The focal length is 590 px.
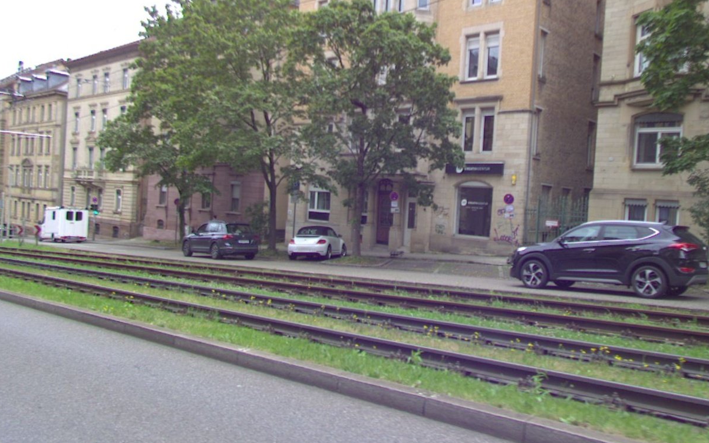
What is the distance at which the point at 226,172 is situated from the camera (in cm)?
4004

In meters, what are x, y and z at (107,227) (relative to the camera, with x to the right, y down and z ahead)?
(-21.57, 0.49, 52.63)

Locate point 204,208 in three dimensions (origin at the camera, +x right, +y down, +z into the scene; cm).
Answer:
(-1052, -92, 4188)

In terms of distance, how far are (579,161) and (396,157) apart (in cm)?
1202

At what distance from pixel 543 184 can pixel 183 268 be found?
16.0 meters

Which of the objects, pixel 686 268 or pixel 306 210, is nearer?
pixel 686 268

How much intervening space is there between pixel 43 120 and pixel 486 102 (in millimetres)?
54910

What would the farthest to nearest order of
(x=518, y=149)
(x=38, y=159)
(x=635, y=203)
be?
(x=38, y=159) > (x=518, y=149) > (x=635, y=203)

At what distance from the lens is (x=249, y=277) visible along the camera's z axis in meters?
13.6

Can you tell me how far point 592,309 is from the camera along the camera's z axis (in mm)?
9249

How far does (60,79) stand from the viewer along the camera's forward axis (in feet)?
206

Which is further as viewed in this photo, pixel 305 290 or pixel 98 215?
pixel 98 215

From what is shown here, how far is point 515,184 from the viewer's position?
2498 cm

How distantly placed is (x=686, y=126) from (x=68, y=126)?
56.0 meters

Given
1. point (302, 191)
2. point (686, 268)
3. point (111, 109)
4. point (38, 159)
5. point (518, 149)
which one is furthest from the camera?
point (38, 159)

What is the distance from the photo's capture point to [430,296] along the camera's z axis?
35.9 feet

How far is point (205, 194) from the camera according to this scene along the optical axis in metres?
35.8

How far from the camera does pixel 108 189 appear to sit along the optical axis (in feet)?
173

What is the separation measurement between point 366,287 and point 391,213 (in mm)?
18755

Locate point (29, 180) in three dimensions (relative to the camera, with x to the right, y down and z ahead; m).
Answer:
(-35.59, -4.42, 66.24)

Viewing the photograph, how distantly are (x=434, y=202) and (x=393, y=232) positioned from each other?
6600 mm

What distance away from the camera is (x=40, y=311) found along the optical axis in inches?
369
